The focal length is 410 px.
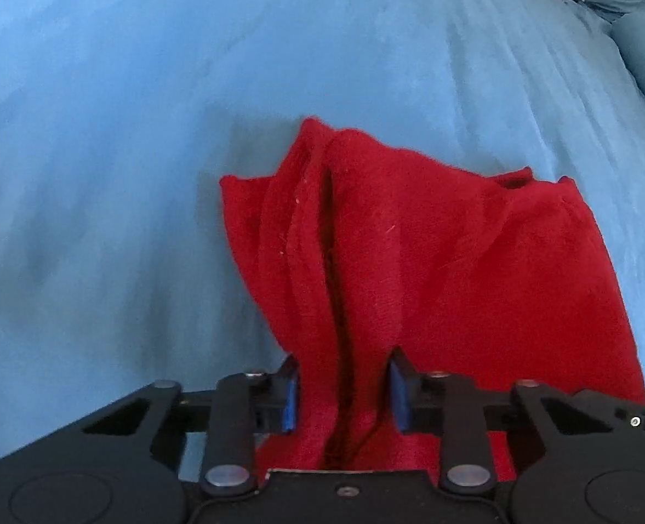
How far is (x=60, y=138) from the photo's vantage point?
167 mm

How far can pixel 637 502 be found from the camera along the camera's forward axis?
0.135 ft

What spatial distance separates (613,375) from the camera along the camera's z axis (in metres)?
0.158

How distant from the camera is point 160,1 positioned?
230 millimetres

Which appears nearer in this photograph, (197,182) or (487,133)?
(197,182)

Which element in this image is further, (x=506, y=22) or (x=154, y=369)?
(x=506, y=22)

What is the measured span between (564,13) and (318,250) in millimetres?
904

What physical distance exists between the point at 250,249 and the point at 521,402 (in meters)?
0.123

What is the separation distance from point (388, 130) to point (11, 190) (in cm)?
22.2

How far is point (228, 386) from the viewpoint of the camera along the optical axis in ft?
0.320

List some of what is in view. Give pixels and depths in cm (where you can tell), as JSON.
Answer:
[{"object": "blue bed sheet", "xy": [131, 104], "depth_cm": 19.0}, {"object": "small red knitted garment", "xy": [406, 258]}]

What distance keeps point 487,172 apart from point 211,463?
0.897ft

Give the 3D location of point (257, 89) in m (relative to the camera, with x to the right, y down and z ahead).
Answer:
(-0.040, -0.102, 0.226)

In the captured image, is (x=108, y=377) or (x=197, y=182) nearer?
(x=108, y=377)

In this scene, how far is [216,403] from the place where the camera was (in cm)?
8.8

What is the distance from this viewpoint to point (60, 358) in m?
0.135

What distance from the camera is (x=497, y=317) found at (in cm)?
17.2

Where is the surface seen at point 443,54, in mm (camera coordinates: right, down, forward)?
(108, -193, 331)
